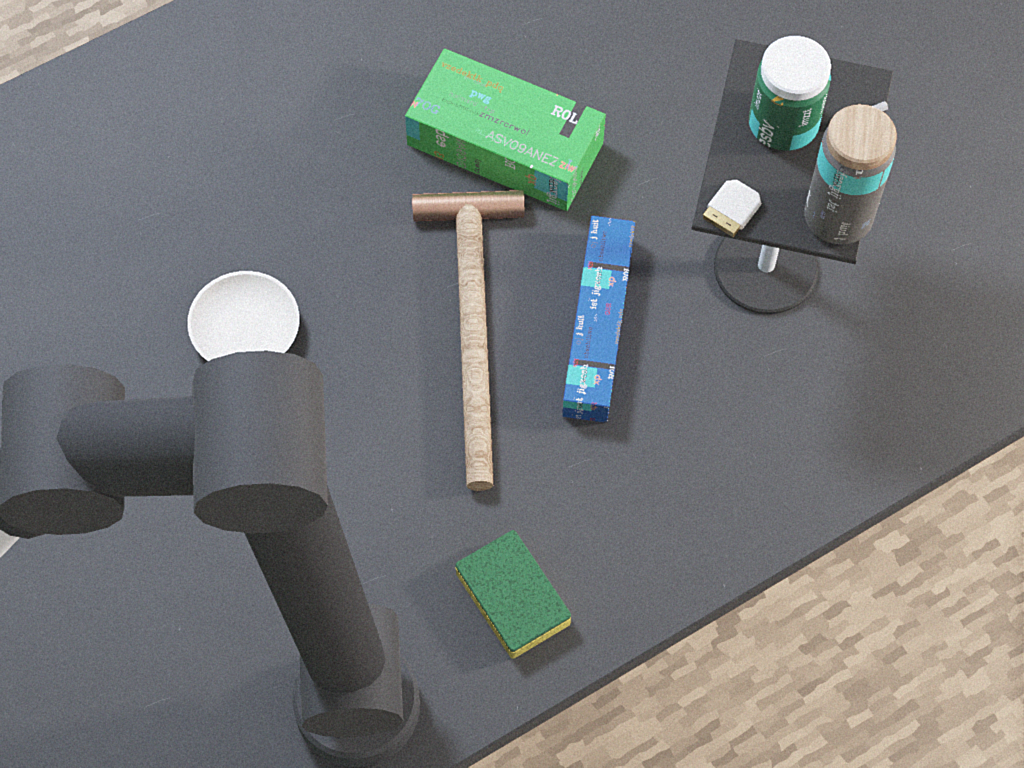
Question: Is the jar near <790, 93> further back in the scene than the surface at <237, 100>? Answer yes or no.
Answer: No.

Question: Is the bowl near <243, 315> further back in the scene than the surface at <277, 563>? Answer yes or no.
Answer: Yes.

Question: the hammer near <472, 310> further than 1 metre from cam
Answer yes or no.
Answer: Yes.

Question: how far is it the box near <505, 129> to the hammer near <472, 310>
Answer: Best guess: 0.19 metres.

Question: Estimate the camera's range to the box near <505, 129>.
Answer: About 2.16 metres from the camera.

Question: How far from the camera would you say the surface at <795, 277> is?
Answer: Roughly 2.15 metres from the viewpoint.

Question: What distance is the surface at <602, 477> from the camera at?
Answer: Estimated at 2.06 metres.

